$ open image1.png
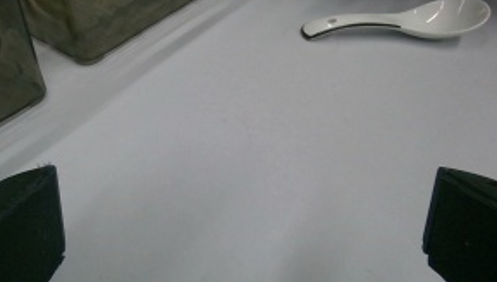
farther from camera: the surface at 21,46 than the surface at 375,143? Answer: No.
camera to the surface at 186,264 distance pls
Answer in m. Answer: 0.149 m.
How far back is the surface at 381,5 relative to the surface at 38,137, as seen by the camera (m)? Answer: 0.143 m.
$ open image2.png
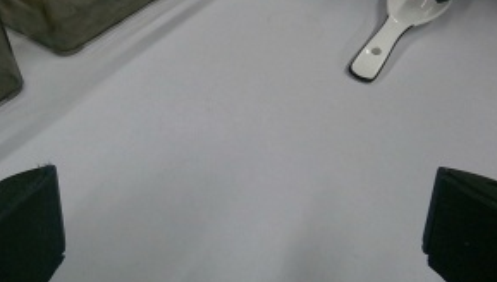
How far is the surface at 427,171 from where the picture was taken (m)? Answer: 0.198 m.
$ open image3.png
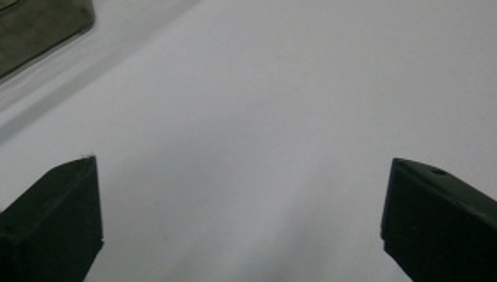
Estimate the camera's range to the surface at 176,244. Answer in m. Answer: 0.137 m.
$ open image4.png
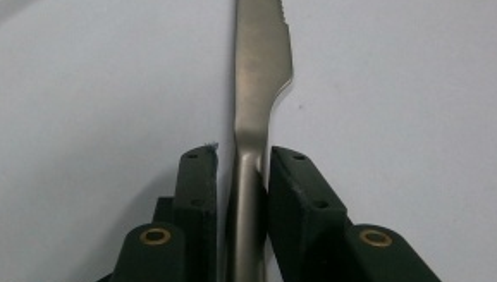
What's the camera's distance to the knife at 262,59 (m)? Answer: 0.139 m.
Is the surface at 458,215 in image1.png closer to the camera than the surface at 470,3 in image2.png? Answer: Yes.
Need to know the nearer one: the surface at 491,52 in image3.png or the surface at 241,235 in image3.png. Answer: The surface at 241,235 in image3.png.
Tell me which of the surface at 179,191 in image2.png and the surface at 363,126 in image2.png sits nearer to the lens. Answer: The surface at 179,191 in image2.png.
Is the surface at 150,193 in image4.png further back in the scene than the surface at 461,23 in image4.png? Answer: No.
